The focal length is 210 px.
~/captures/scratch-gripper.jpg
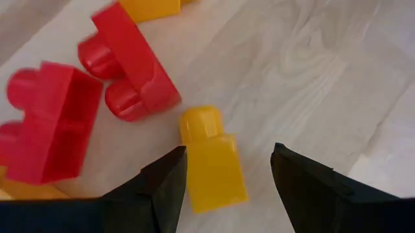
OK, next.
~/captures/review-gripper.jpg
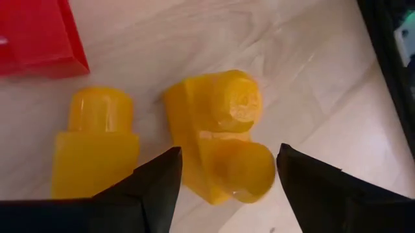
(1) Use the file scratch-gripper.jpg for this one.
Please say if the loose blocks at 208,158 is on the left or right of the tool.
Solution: left
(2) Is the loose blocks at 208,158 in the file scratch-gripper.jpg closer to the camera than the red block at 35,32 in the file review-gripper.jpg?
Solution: nope
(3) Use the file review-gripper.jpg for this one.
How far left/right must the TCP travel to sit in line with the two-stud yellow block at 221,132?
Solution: 5 millimetres to the left
